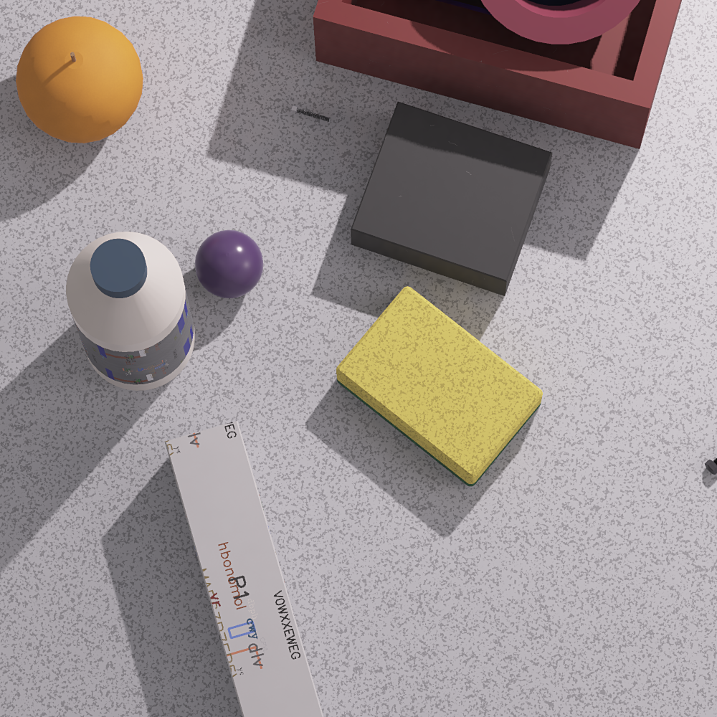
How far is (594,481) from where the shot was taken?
1.844m

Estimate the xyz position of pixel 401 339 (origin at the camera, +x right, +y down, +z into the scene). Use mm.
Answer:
(25, -11, 1839)

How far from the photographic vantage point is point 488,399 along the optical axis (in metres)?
1.830

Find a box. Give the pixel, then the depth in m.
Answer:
(451, 198), 1.853 m

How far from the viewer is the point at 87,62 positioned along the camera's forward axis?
1.839 meters

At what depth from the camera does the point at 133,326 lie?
1749 mm

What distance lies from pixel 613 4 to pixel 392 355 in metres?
0.236

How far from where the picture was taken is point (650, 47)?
183.0cm

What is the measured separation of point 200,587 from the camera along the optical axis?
1.831 metres

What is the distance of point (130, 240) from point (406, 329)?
7.11 inches

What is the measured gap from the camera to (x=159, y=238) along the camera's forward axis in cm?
188.3

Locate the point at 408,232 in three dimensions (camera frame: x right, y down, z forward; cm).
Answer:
(2.9, -7.3, 184.8)

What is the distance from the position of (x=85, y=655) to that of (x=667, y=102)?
47.3 centimetres

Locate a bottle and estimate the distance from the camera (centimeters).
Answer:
[131,310], 174.2 centimeters

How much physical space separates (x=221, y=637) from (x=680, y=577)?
0.266m

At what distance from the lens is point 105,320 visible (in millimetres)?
1748
